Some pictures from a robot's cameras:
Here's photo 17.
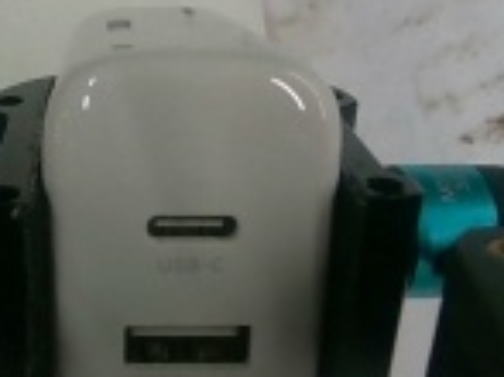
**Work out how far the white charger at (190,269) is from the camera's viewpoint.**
87 millimeters

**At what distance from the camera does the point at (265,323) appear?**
91 millimeters

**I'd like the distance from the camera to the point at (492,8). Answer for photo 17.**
201 millimeters

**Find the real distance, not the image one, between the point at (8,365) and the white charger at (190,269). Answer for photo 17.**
24 millimeters

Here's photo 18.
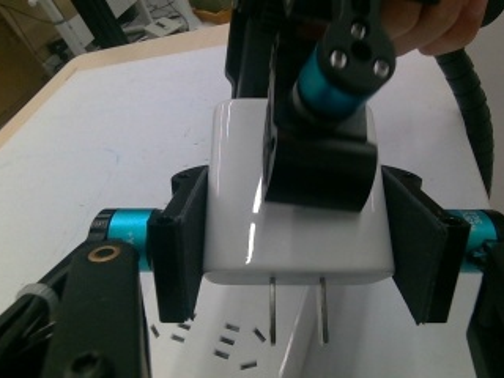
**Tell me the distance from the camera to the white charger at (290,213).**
88 millimeters

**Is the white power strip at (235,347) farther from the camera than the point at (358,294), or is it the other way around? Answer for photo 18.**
the point at (358,294)

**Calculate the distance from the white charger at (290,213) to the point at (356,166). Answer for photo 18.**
21 millimeters

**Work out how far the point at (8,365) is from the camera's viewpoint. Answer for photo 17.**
85 millimeters

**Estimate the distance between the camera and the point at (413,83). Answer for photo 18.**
293 millimeters

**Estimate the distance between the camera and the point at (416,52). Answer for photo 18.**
324 millimeters

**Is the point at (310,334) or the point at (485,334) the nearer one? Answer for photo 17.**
the point at (485,334)

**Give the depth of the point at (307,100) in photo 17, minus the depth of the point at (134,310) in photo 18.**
31 millimeters

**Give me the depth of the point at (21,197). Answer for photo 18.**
344 millimeters

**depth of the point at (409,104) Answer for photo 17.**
195 millimeters

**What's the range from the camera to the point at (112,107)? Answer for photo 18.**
420 millimeters

